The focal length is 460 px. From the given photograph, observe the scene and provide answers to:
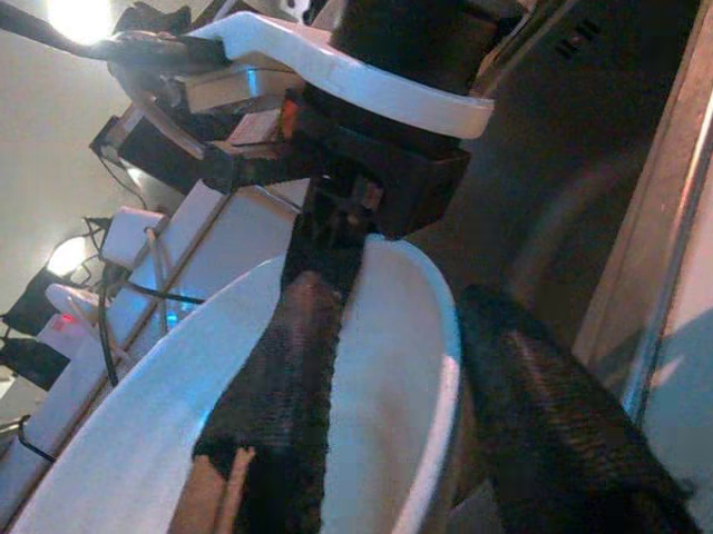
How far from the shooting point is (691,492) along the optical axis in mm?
97

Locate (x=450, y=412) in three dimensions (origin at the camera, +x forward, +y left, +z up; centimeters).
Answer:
(7.3, -1.5, -2.4)

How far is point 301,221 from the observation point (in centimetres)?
15.1

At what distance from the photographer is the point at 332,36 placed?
124 millimetres

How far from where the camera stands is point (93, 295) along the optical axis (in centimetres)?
52.5

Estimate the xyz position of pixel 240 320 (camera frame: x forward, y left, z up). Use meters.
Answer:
(0.206, 0.056, -0.025)

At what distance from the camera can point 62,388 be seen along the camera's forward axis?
47.6cm

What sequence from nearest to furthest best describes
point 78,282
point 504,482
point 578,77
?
point 504,482 < point 578,77 < point 78,282

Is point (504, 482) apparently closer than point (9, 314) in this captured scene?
Yes

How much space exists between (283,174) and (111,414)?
132mm

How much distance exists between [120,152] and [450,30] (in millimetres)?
641

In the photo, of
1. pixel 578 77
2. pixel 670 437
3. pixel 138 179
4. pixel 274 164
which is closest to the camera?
pixel 670 437

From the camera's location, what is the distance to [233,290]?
0.212 meters

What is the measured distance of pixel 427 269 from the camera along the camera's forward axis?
0.113 m

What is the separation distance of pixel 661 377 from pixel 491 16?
4.09 inches

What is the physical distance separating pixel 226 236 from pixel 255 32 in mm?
442

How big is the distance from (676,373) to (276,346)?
104mm

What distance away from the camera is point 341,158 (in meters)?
0.139

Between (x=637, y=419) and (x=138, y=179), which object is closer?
(x=637, y=419)

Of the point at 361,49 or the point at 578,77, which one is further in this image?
the point at 578,77

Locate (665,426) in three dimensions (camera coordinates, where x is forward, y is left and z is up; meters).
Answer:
(0.109, -0.075, -0.039)

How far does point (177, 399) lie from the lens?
198 mm
